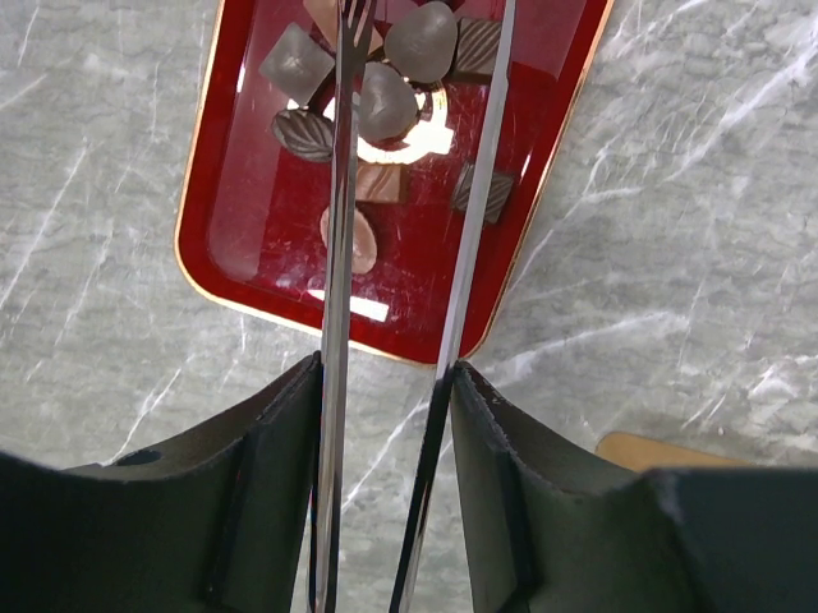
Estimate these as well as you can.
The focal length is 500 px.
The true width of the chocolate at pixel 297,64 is 2.7 cm.
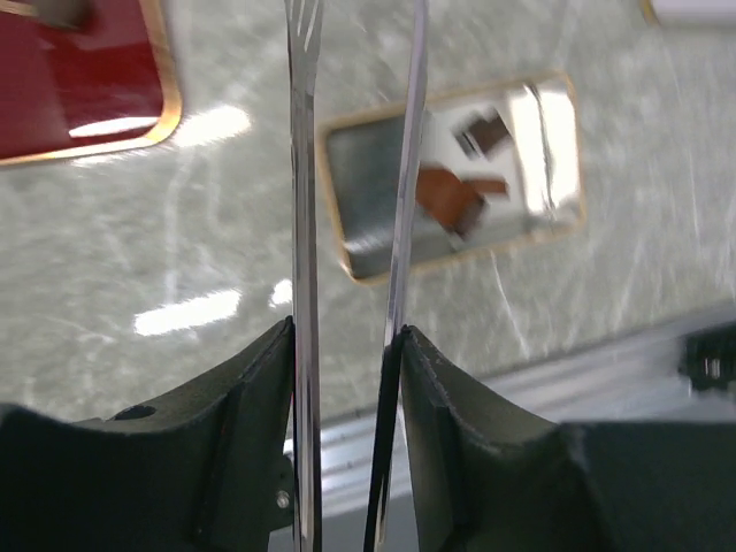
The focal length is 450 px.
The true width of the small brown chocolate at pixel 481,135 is 3.6 cm.
